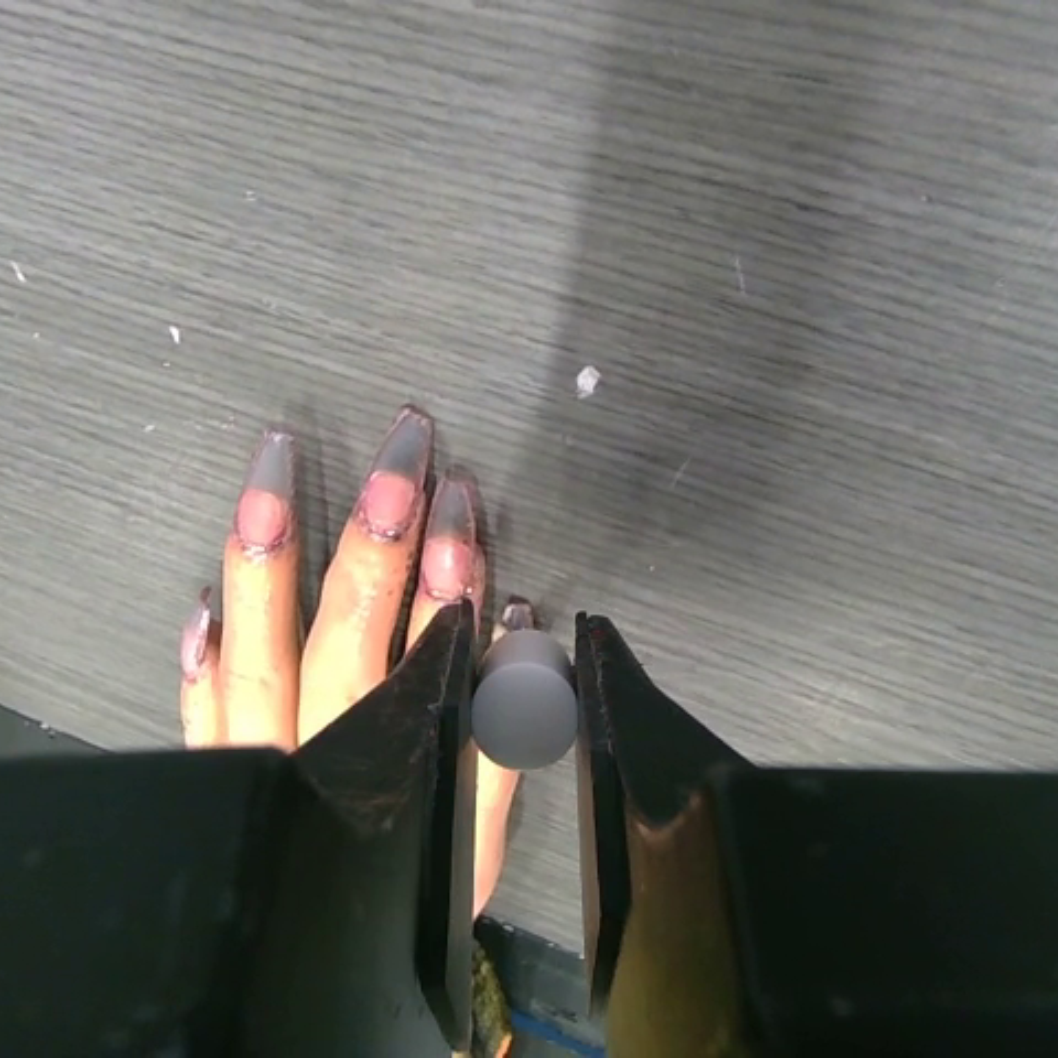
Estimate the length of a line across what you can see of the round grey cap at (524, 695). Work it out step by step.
Actual size ≈ 2.0 cm
Edge pixels: (524, 631), (524, 768)
Size in pixels = 768 - 631 = 137 px
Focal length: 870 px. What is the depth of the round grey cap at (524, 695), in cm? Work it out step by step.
Depth = focal length * actual size / size in pixels = 870 * 2.0 / 137 = 12.7 cm
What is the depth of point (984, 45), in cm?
9.4
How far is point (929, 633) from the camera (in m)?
0.144
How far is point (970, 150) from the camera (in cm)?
10.0
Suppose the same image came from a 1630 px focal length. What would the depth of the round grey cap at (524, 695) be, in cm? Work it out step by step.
Depth = focal length * actual size / size in pixels = 1630 * 2.0 / 137 = 23.8 cm
